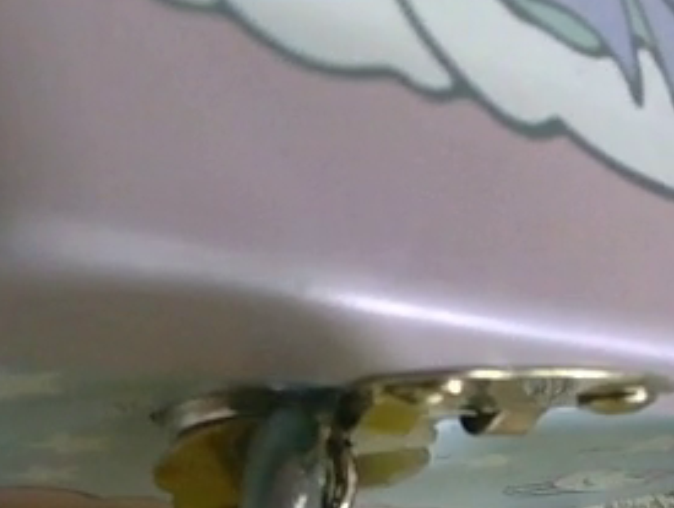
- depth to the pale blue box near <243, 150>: 4.0 cm.
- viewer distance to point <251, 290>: 4.1 cm.
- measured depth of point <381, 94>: 4.6 cm.
